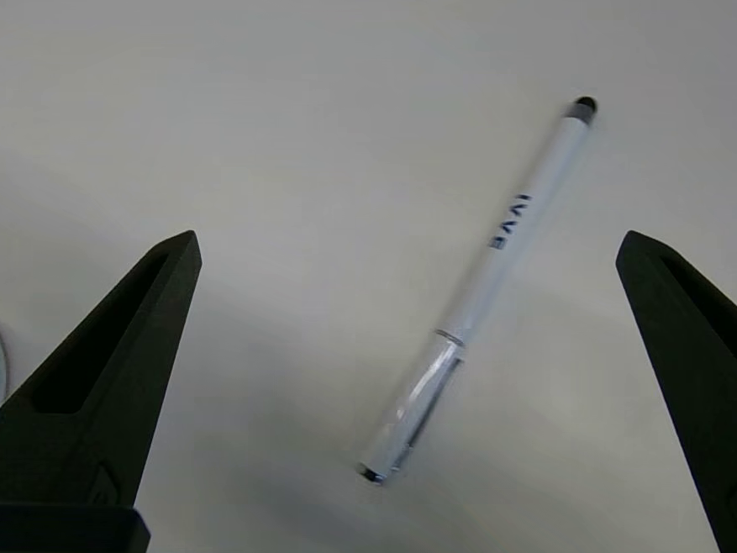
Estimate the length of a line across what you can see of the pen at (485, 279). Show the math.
True span ≈ 17.3 cm
Edges: (369, 480), (592, 98)
Apparent span = √((592 − 369)² + (480 − 98)²) = 442 px
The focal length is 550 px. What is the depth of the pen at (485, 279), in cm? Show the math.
Distance from the camera = focal length × true span / apparent span = 550 × 17.3 / 442 = 21.5 cm
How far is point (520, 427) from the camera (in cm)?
19.5
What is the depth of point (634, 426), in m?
0.195
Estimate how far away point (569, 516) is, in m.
0.187
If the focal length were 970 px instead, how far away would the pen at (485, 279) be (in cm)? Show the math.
Distance from the camera = focal length × true span / apparent span = 970 × 17.3 / 442 = 38.0 cm
